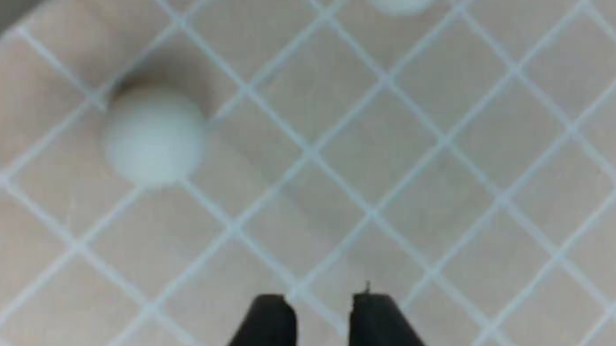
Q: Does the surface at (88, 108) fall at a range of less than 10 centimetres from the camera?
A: no
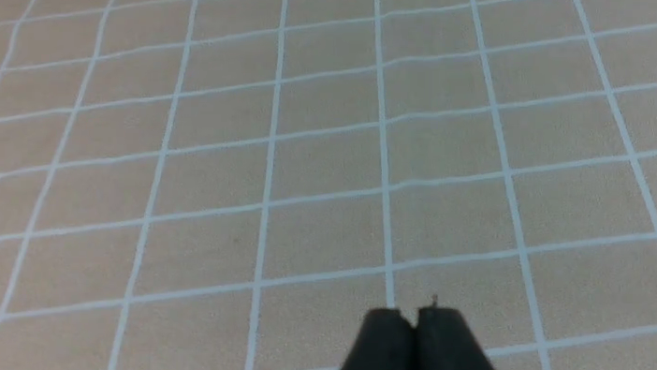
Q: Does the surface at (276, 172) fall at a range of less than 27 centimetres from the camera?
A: no
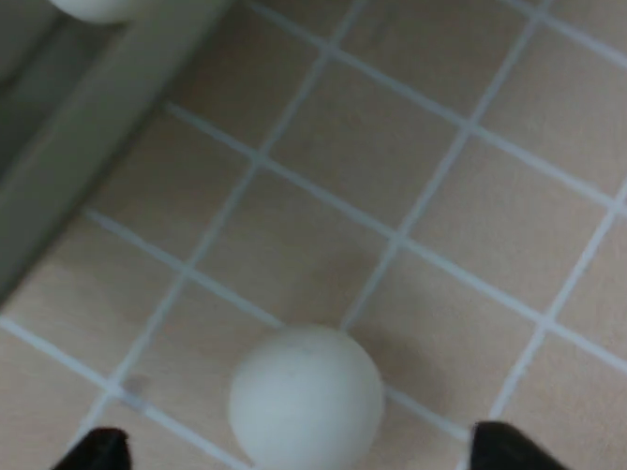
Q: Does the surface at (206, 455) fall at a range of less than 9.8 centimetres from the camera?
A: no
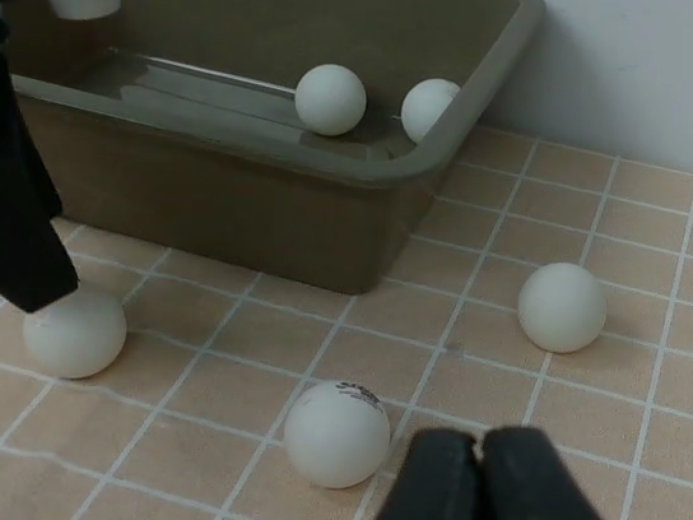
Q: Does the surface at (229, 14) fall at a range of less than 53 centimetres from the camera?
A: no
